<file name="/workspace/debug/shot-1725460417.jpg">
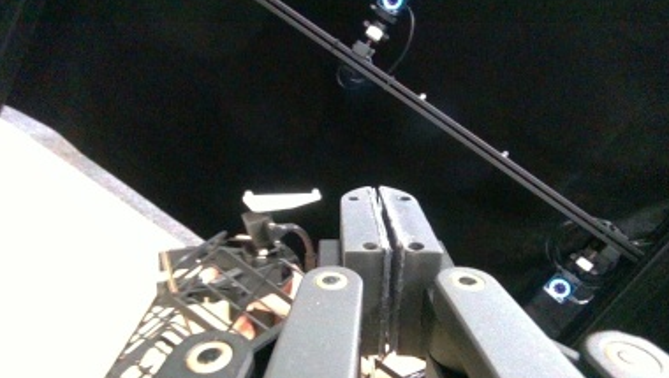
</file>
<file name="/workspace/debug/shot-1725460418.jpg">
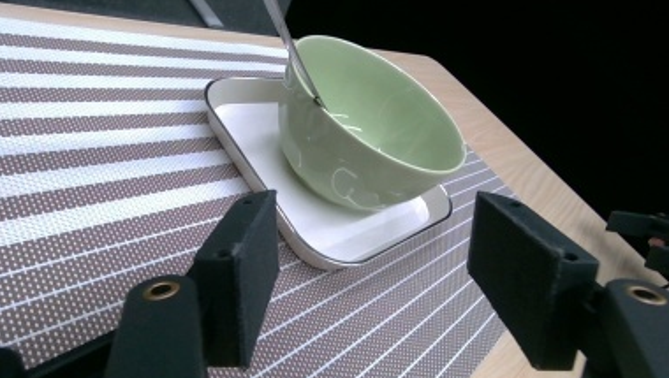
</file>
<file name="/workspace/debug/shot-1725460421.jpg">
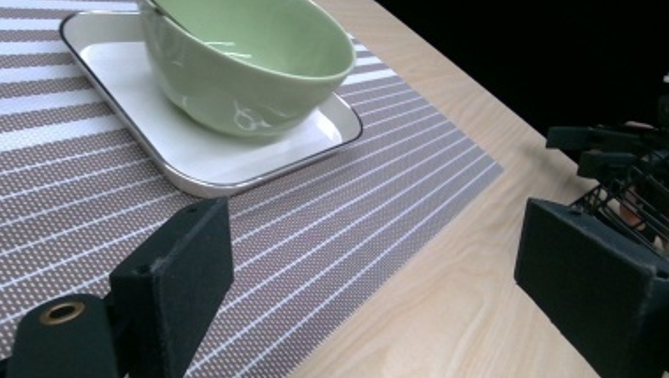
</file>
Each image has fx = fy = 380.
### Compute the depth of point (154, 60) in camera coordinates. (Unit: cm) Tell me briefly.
Estimated at 19.6 centimetres.

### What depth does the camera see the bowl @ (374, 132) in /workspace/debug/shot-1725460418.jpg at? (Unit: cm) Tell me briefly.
Looks like 29.4 centimetres.

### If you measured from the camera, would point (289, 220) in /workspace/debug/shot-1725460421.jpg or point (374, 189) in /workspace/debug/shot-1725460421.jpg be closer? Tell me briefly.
Point (289, 220) in /workspace/debug/shot-1725460421.jpg is nearer.

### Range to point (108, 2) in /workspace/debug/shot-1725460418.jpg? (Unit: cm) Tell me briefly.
About 150.1 centimetres from the camera.

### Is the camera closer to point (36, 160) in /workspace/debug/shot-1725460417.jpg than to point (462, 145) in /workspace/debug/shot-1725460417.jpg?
Yep.

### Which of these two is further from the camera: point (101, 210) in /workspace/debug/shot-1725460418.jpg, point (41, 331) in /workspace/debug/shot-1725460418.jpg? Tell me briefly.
That would be point (101, 210) in /workspace/debug/shot-1725460418.jpg.

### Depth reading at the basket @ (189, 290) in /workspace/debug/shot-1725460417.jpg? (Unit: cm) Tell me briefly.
Estimated at 32.9 centimetres.

